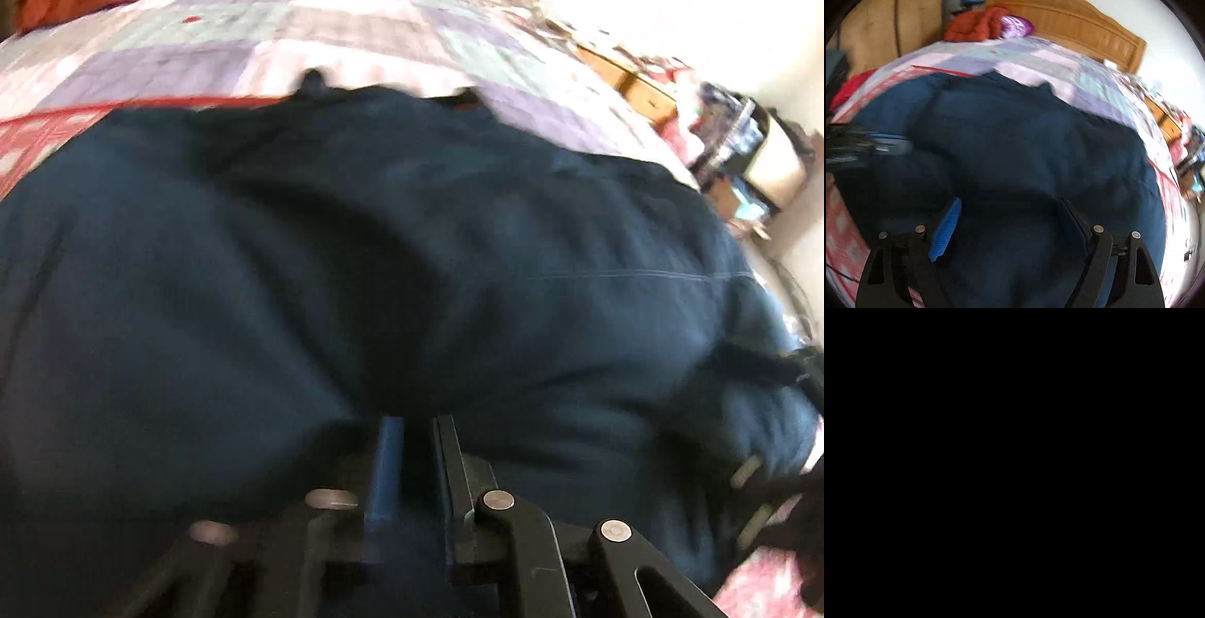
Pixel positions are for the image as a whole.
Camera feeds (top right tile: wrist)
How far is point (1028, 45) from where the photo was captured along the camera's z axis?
922mm

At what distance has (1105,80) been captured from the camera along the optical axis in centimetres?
67.0

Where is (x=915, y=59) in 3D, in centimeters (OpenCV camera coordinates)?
(-59.0, -61.7, 58.8)

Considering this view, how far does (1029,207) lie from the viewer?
0.116 m

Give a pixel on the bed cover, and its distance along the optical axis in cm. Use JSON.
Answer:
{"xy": [1039, 61], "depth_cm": 62.4}

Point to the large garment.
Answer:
(1027, 154)

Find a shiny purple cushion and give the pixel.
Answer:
(1018,27)

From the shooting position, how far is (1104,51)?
0.989 meters

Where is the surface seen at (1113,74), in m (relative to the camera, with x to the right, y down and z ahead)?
(0.942, -0.786, 0.916)

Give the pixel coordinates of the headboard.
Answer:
(1094, 35)

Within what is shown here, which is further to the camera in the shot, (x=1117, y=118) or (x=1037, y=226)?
(x=1117, y=118)

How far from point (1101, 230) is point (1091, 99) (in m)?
0.510

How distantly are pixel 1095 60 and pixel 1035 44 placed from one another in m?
0.739

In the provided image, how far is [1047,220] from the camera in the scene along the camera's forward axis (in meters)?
0.111

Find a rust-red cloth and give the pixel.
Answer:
(973, 26)

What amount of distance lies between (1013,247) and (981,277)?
0.035 m

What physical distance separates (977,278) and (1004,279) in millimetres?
20

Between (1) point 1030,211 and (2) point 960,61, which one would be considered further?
(2) point 960,61

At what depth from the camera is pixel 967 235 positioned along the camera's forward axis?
0.098m

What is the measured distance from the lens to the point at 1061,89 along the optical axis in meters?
0.438

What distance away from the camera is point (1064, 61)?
727mm

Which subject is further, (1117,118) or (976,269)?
(1117,118)
